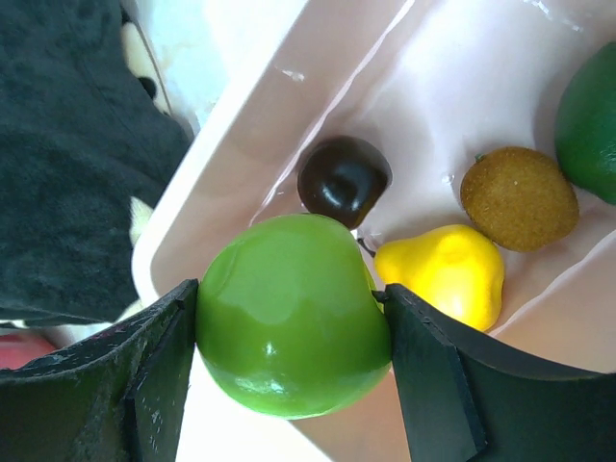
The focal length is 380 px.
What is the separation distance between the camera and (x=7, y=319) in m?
0.293

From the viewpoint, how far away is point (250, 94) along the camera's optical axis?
0.175m

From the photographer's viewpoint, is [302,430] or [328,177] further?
[328,177]

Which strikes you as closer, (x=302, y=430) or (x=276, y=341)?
(x=276, y=341)

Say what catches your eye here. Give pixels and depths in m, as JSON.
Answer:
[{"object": "brown kiwi", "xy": [520, 197], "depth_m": 0.222}, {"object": "dark plum", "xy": [344, 180], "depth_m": 0.246}, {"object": "dark green fruit", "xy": [589, 125], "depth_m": 0.195}, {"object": "yellow pear", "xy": [443, 274], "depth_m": 0.233}]

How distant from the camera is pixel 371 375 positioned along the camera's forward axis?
4.79 inches

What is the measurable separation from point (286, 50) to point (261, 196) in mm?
122

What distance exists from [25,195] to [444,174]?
0.283 metres

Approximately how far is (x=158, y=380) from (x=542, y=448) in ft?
0.261

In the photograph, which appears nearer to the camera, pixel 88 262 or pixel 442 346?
pixel 442 346

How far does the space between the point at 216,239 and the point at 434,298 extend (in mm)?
144

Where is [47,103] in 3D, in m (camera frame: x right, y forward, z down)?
(-0.173, 0.248, -0.087)

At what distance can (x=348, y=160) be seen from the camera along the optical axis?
0.805 feet

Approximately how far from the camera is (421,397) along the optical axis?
0.330 feet

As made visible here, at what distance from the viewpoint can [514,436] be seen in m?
0.060

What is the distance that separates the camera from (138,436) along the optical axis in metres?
0.079

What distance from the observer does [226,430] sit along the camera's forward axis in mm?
402

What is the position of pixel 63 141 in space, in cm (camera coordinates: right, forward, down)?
(-16.1, 24.6, -6.1)
